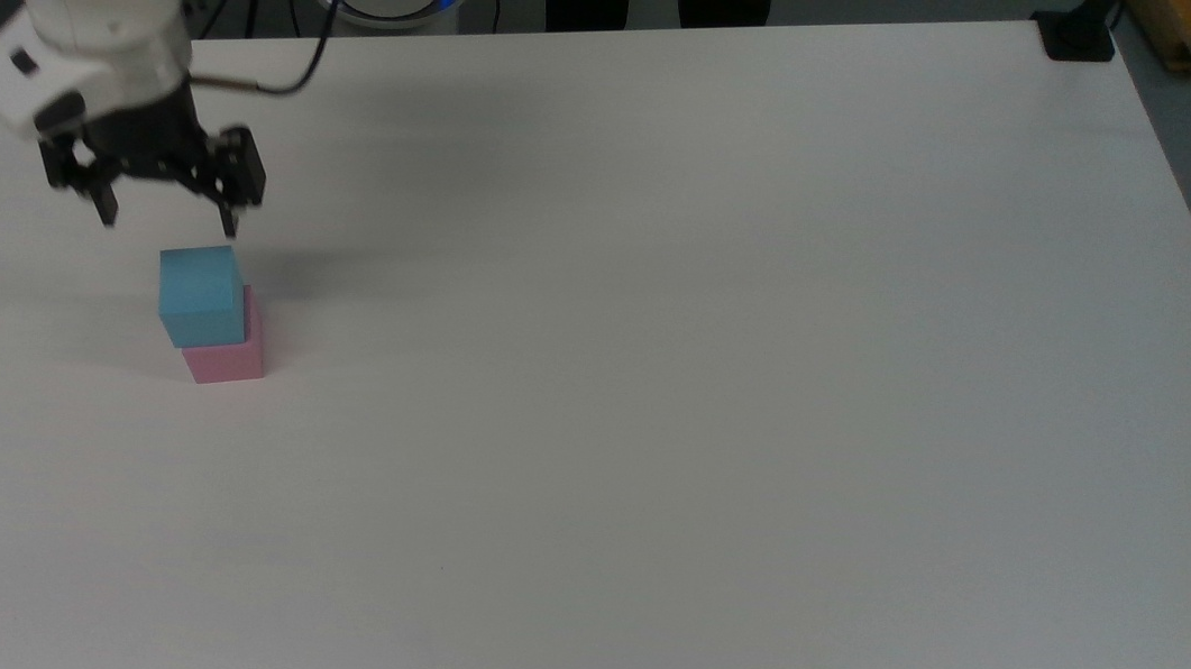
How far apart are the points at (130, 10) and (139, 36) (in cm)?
1.8
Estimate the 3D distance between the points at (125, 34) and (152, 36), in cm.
1.7
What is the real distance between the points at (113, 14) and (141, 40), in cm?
2.4
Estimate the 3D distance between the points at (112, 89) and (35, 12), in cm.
5.5
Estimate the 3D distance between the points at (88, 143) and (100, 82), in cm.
11.5
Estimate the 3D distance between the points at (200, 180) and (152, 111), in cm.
8.7
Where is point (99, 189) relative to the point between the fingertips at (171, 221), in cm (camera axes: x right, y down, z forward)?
-3.7, -1.5, -5.0
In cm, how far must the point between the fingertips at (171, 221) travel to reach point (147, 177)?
6.6
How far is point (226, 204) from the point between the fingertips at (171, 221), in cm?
6.8
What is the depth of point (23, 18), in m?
0.587
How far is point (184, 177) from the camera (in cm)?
70.5
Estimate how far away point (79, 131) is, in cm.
68.8
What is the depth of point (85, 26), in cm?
55.6
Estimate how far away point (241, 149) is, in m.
0.693
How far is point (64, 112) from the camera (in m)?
0.588
